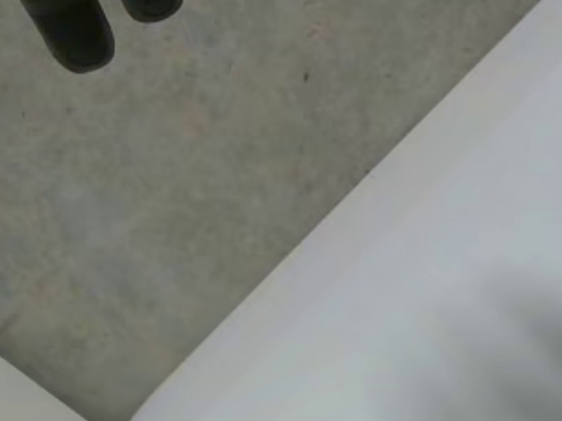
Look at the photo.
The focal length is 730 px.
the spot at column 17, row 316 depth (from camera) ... 65.9 centimeters
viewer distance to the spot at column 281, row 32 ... 62.5 centimeters
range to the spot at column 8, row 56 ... 61.4 centimeters
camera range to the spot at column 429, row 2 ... 62.9 centimeters
